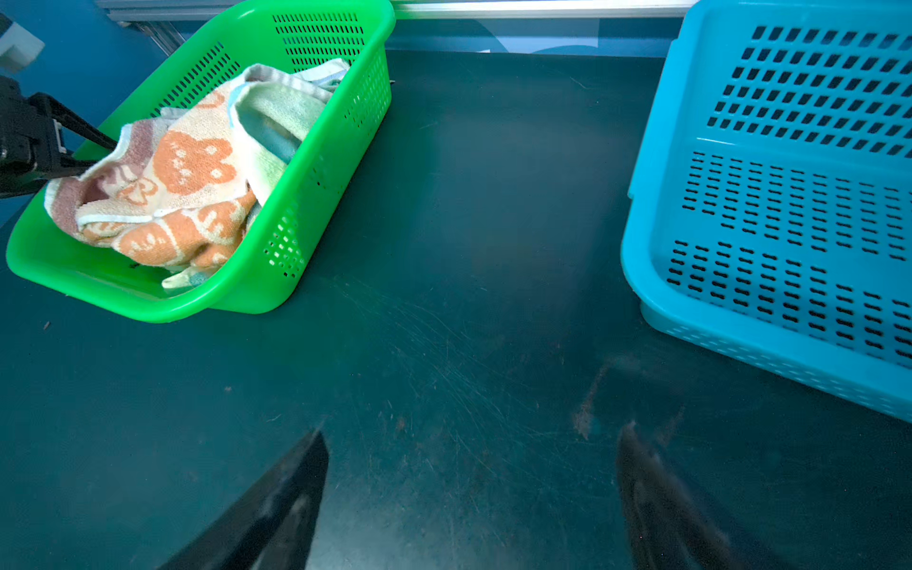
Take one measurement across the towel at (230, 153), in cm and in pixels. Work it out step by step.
Physical size ~ 30.0 cm
Edge pixels: (107, 246), (347, 65)
Apparent size = sqrt((347 - 107)**2 + (246 - 65)**2) = 301 px
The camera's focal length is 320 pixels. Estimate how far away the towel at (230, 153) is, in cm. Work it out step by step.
Distance = focal length * physical size / apparent size = 320 * 30.0 / 301 = 31.9 cm
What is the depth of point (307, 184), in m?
0.284
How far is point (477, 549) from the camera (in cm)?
20.7
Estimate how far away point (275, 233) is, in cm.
26.0
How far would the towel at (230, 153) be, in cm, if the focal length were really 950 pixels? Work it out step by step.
Distance = focal length * physical size / apparent size = 950 * 30.0 / 301 = 94.7 cm
